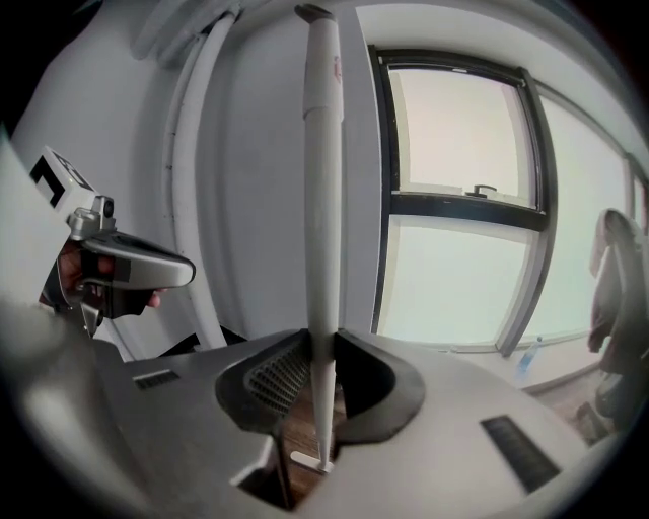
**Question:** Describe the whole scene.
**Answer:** A white pole stands upright in the middle, framed by the black jaws of a grey gripper. On the left, a hand holds a grey and black device in front of pale walls with white pipes. On the right are large frosted windows with dark frames, a clear bottle near the sill and a draped garment.

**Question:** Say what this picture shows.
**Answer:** A wide-angle view shows a white upright pole between the dark jaws of a grey gripper, in a room with pale walls and large windows.

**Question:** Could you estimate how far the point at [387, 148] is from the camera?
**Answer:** 0.541 meters.

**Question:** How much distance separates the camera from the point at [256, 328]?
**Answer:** 0.782 meters.

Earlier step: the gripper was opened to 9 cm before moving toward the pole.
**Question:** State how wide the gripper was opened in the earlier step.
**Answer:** The gripper was opened to 9 cm.

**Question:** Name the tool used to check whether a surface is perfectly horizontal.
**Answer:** A spirit level

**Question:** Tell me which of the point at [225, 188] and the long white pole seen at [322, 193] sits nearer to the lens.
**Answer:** The long white pole seen at [322, 193].

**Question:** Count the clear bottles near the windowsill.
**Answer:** There is one clear bottle.

